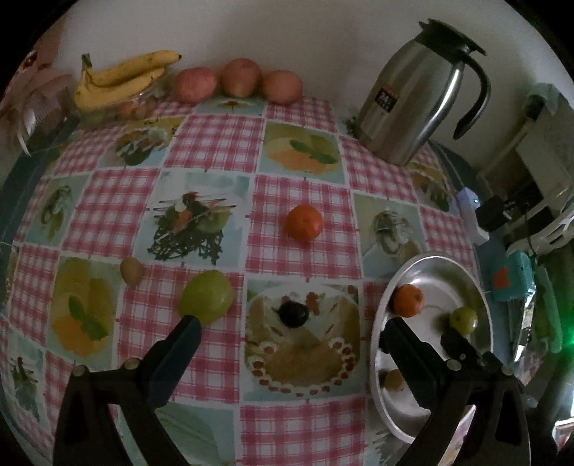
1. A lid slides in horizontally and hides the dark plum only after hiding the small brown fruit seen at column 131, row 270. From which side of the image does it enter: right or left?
Left
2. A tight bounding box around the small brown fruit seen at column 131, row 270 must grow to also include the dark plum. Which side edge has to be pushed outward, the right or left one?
Right
